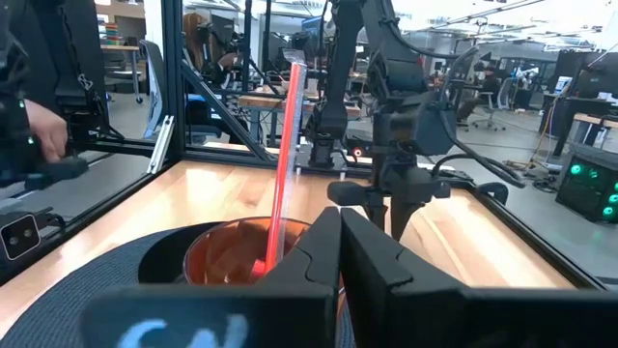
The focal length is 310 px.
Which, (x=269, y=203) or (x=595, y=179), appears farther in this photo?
(x=595, y=179)

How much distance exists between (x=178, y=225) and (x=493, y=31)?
538.5 cm

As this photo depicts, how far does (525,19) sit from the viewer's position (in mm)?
4417

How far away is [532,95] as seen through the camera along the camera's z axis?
4.675 meters

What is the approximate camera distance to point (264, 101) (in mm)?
1940

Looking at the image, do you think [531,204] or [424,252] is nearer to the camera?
[424,252]

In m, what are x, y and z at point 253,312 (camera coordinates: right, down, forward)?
(-0.006, 0.016, 0.036)

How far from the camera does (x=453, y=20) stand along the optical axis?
4.469 m

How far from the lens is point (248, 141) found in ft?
2.675

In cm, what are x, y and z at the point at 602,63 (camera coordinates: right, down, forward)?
(318.0, -118.2, 337.5)

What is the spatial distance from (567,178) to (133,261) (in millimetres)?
3763

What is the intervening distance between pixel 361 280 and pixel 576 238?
10.161ft

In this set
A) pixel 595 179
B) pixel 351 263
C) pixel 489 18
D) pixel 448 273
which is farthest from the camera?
pixel 489 18

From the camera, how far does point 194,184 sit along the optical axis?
0.670 m

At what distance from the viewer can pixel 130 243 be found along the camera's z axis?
44.1cm

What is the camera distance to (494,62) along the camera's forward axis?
4640 millimetres

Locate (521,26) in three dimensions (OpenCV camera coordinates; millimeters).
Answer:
(3069, -2088, 4452)

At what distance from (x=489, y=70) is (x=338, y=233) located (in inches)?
218.83

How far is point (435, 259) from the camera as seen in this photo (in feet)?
1.619

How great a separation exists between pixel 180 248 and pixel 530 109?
18.566 ft

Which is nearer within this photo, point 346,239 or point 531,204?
point 346,239

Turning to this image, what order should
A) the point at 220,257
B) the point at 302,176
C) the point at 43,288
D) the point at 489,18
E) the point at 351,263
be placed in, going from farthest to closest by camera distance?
the point at 489,18
the point at 302,176
the point at 43,288
the point at 220,257
the point at 351,263

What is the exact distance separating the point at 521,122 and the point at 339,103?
5098 millimetres
